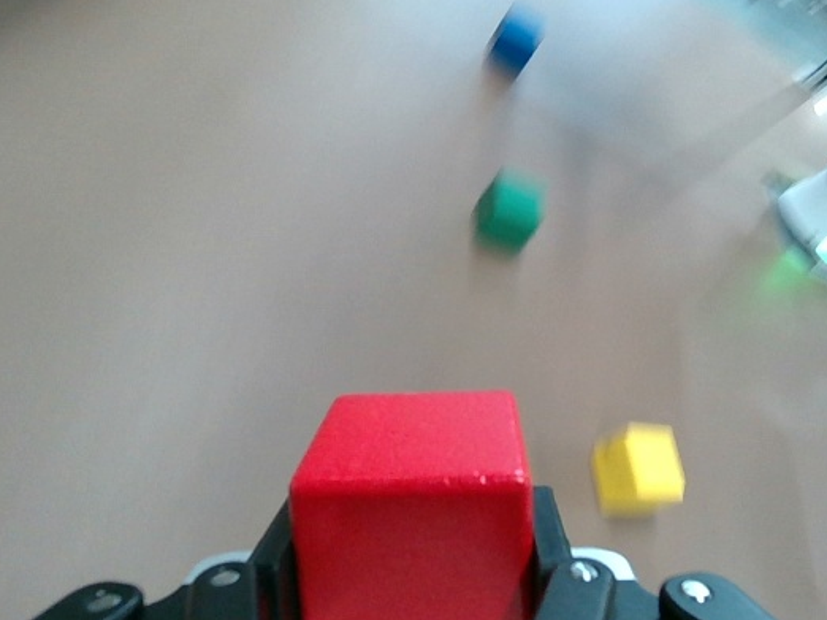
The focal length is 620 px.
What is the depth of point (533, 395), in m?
0.534
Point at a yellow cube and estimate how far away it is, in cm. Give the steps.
Pixel: (637, 465)
Edge pixels: (628, 425), (646, 514)
Size in pixels = sqrt((646 - 628)**2 + (514 - 425)**2) = 91 px
True size ~ 7.2 cm
Distance = focal length * true size / size in pixels = 620 * 7.2 / 91 = 49.1 cm
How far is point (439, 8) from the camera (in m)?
0.830
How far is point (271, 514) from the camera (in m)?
0.384
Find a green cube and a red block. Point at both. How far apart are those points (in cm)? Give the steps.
Green cube: pixel (510, 206), depth ~ 59.4 cm
Red block: pixel (412, 497), depth ~ 12.7 cm
Offset in the image plane ~ 13.3 cm
Depth offset = 59.4 - 12.7 = 46.7 cm
Total distance = sqrt(offset in the image plane**2 + depth offset**2) = sqrt(13.3**2 + 46.7**2) = 48.6 cm
